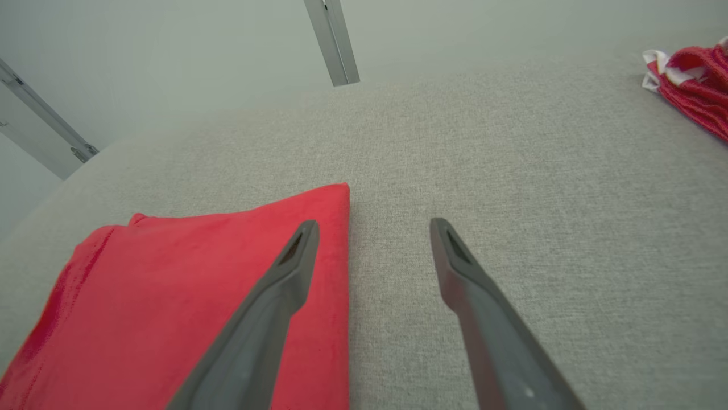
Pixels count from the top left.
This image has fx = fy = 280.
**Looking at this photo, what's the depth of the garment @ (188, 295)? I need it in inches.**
Approximately 6.5 inches.

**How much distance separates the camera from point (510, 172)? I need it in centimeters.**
20.5 centimeters or so.

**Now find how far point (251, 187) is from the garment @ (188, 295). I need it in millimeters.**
~128 millimeters

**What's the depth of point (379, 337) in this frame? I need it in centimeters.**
Close to 15.9 centimeters.

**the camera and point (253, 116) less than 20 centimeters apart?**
nope

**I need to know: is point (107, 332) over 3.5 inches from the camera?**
yep

